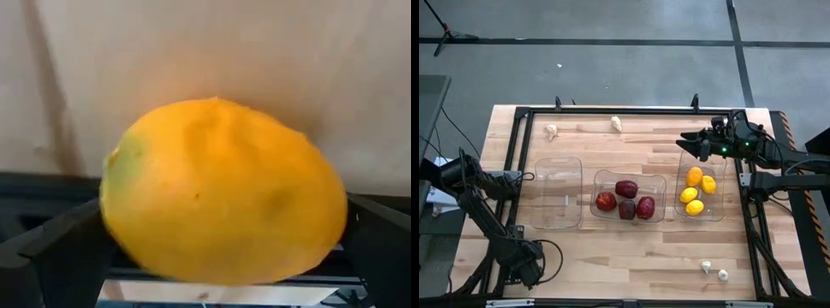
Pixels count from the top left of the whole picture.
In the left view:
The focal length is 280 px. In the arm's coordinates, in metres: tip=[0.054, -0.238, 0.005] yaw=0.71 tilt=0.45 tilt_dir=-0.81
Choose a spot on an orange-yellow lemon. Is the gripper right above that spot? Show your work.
Orange-yellow lemon: at (221, 192)
Spot straight below the gripper: (231, 204)
Offset right in the image ≈ -0.006 m
Offset up in the image ≈ 0.034 m
Image right, in the arm's axes = (cos(yaw), sin(yaw)) = (cos(0.71), sin(0.71)) = (0.758, 0.652)
Image up, in the arm's axes = (-sin(yaw), cos(yaw)) = (-0.652, 0.758)
Move = offset right × image right + offset up × image up = -0.006 × (0.758, 0.652) + 0.034 × (-0.652, 0.758) = (-0.027, 0.022) m
Goal = tip + move = (0.054, -0.238) + (-0.027, 0.022) = (0.027, -0.216) m
Distance to move = √((-0.027)² + 0.022²) = 0.035 m
Lined up (within 0.02 m)? 0.035 ≥ 0.02, so no
